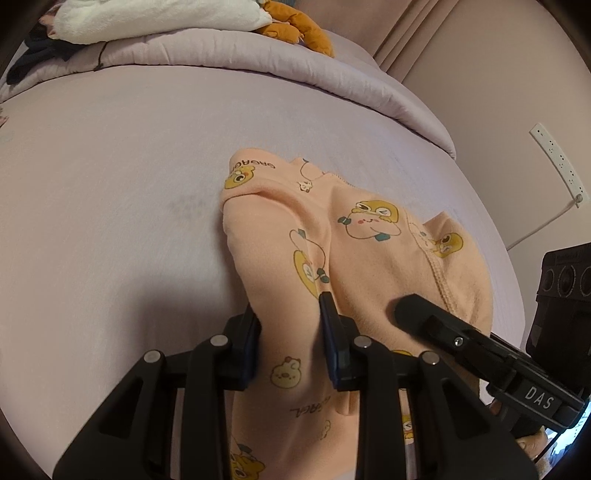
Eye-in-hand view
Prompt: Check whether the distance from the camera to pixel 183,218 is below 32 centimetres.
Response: yes

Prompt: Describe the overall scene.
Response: Black robotic grippers reach toward a soft piece of clothing with a cartoon print, which lies on a pale bed. More soft items are piled at the far end, near a curtain. A power strip with a cord plugged in is mounted on the plain wall to the right.

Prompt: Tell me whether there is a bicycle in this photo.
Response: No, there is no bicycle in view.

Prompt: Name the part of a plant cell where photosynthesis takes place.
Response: Photosynthesis takes place in the chloroplasts.

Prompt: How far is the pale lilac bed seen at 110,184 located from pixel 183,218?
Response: 8.3 centimetres

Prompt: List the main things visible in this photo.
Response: Bed, printed garment, black grippers, power strip, curtain, white cloth, orange plush-like item

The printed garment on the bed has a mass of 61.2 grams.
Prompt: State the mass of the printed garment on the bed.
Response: The printed garment has a mass of 61.2 grams.

